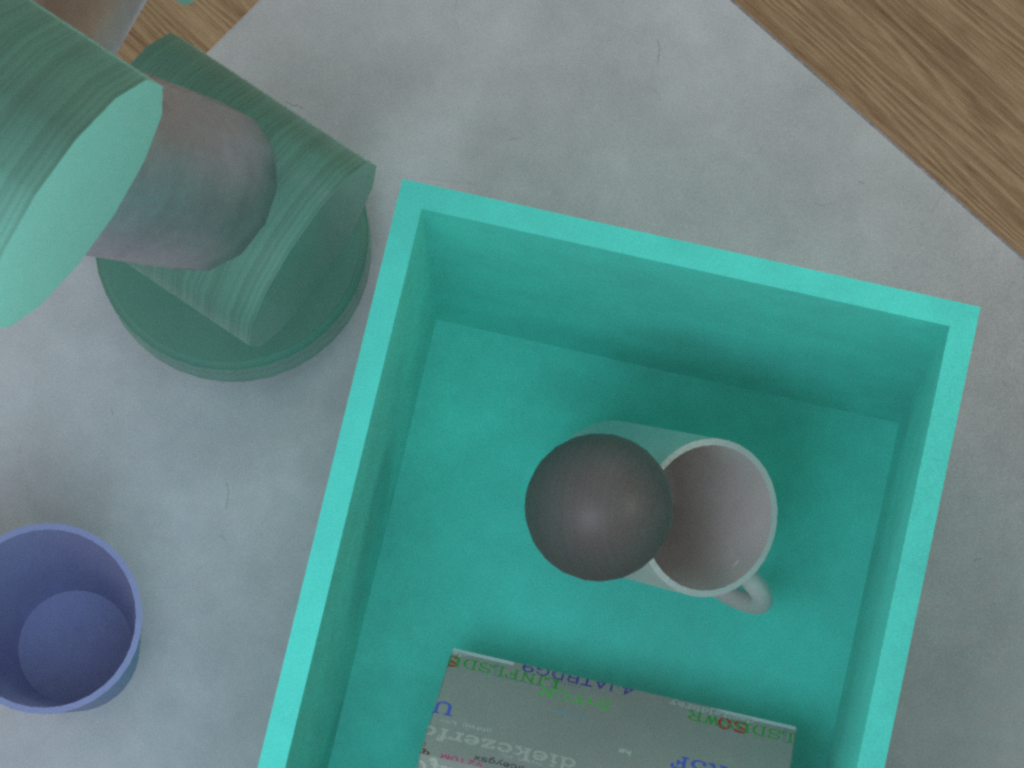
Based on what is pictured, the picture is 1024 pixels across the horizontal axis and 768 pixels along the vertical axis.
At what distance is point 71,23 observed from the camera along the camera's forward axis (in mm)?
1232

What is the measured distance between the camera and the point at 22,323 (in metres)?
1.732

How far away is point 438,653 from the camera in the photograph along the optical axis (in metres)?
1.693

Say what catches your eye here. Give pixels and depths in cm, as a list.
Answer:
- ball (599, 507): 151.5 cm

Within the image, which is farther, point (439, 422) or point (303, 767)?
point (439, 422)

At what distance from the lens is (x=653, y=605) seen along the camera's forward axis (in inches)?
66.80

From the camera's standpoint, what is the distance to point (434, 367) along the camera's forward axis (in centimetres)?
172.2

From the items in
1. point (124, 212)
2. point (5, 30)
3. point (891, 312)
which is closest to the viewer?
point (5, 30)

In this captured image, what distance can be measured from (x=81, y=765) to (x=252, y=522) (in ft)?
0.478

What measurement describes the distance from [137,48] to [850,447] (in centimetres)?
92.3

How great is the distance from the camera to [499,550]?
1.703m

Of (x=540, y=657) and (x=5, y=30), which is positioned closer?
(x=5, y=30)

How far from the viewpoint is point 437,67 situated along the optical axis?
175.8 centimetres

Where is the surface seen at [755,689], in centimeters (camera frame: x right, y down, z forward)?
(11.9, 15.0, 168.8)

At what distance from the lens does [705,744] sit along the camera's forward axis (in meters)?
1.616

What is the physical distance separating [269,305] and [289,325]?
0.328 feet

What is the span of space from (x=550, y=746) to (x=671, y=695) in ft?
0.368

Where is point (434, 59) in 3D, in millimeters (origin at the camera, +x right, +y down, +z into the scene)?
(-40, -166, 1759)
